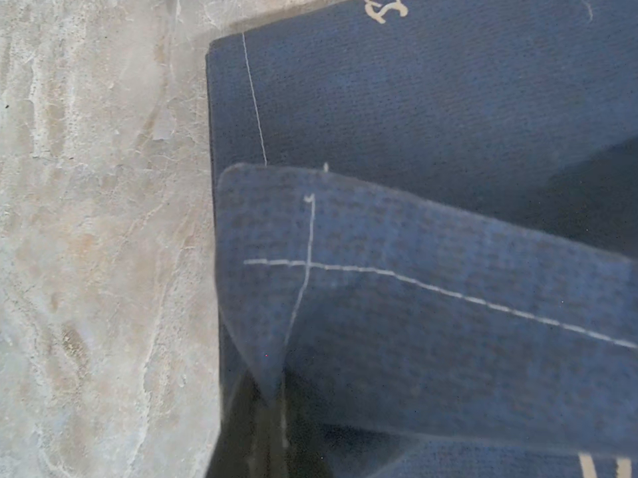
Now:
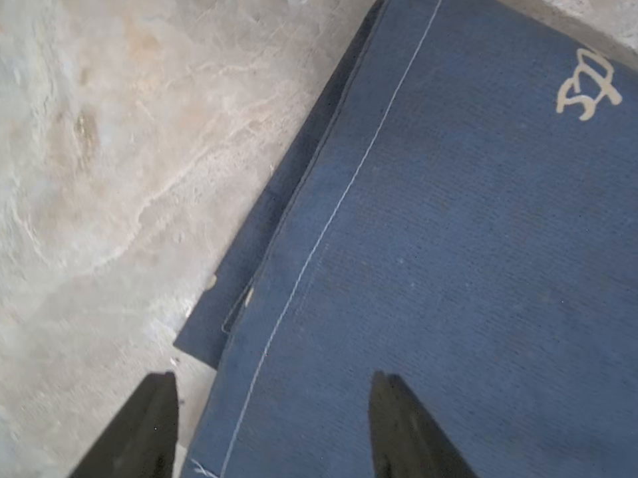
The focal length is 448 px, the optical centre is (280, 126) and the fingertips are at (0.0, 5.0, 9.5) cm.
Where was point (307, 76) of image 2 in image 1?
[204, 176]
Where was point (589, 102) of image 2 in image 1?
[395, 5]
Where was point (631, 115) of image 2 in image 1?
out of view
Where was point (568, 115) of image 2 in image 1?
[392, 20]
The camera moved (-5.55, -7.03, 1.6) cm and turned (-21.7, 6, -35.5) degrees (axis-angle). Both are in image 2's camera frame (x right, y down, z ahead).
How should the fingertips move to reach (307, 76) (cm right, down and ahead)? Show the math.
In image 1: (204, 176)
Lens distortion: small
With the camera's turn undone = (204, 176) rotated by (21.7, -6, 35.5) degrees = (190, -61)
Disparity in y = -61 - 76 = -137 px
Pixels from centre = -61 - 126 = -187 px
Depth = (focal length * move down - pixels from centre * move ahead) / disparity = (448 * (-7.03) - (-187) * 1.6) / (-137) = (-3149.44 - (-299.2)) / (-137) = -2850.24 / (-137) = 20.8 cm
Right of the camera = (x - centre x) * depth / focal length = (307 - 280) * 20.8 / 448 = 1.3 cm
Down from the camera = (y - centre y) * depth / focal length = (76 - 126) * 20.8 / 448 = -2.3 cm
From the fingertips = (right, down, depth) - fingertips = (1.3, -2.3, 20.8) - (0.0, 5.0, 9.5) = (1.3, -7.3, 11.3) cm
Is that point where the fingertips would close? no
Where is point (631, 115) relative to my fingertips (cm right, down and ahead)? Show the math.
In image 1: out of view, so can't triangulate
Depth by eye ≈ 17.0 cm
Right of the camera = (x - centre x) * depth / focal length = (631 - 280) * 17.0 / 448 = 13.3 cm
Down from the camera = (y - centre y) * depth / focal length = (115 - 126) * 17.0 / 448 = -0.4 cm
From the fingertips = (right, down, depth) - fingertips = (13.3, -0.4, 17.0) - (0.0, 5.0, 9.5) = (13.3, -5.4, 7.5) cm
Is that point where the fingertips would close? no
